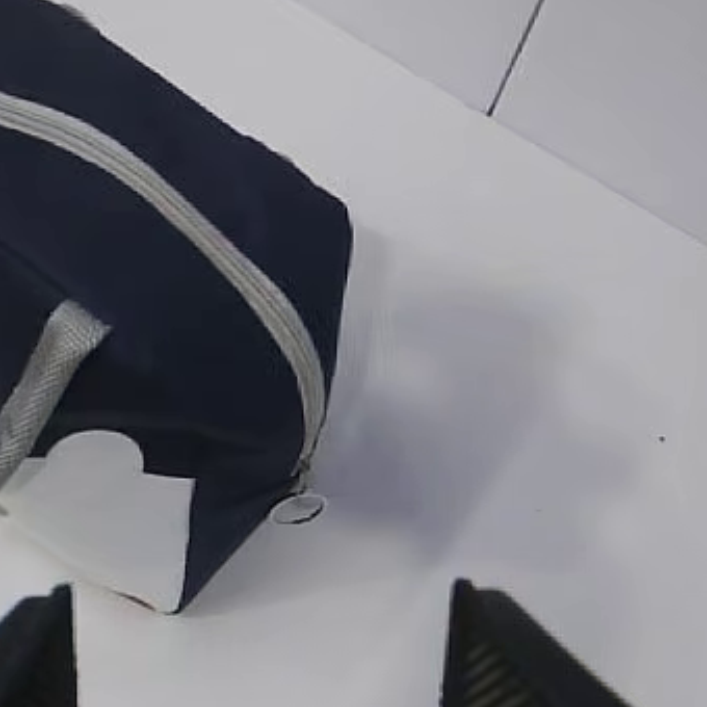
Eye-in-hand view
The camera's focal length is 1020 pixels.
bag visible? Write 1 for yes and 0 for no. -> 1
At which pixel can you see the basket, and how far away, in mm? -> I can't find the basket in this picture.
